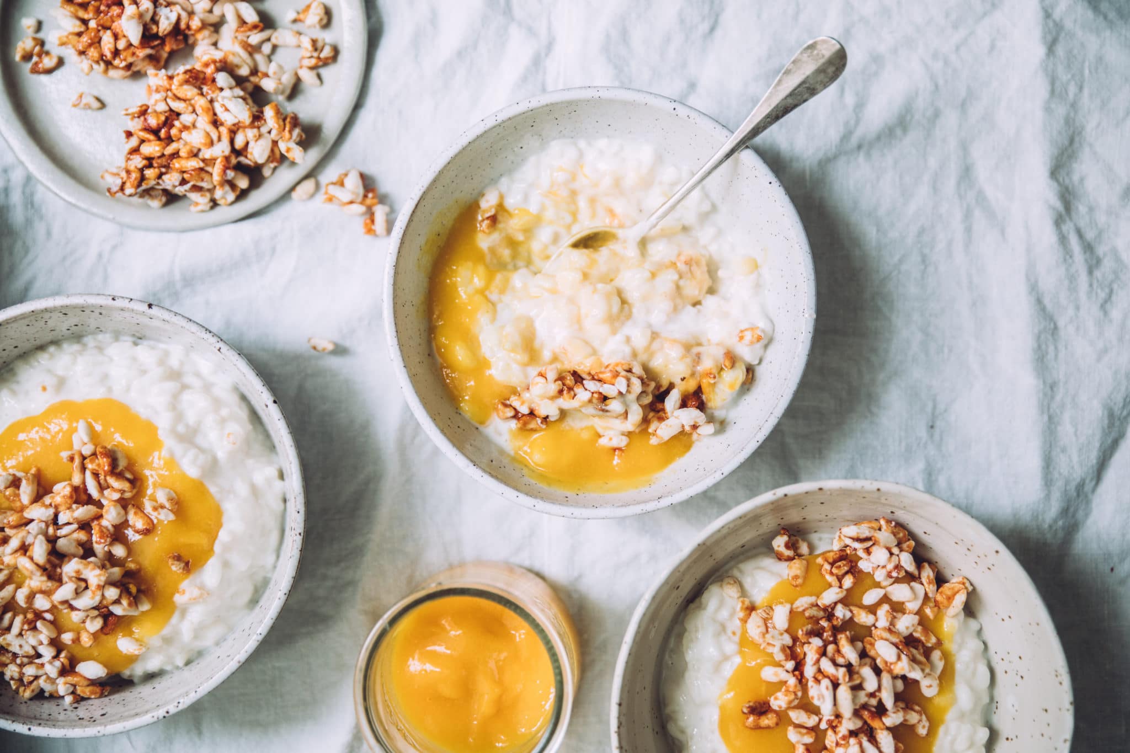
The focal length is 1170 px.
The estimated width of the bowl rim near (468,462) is 0.154 meters.
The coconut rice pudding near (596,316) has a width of 0.126 meters.
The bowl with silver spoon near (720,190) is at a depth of 0.439 meters.
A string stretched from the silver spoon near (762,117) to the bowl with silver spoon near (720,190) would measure 0.038 meters.
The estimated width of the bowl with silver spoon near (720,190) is 0.155 meters.
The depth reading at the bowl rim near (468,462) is 0.418 meters.
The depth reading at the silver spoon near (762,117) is 0.409 meters.
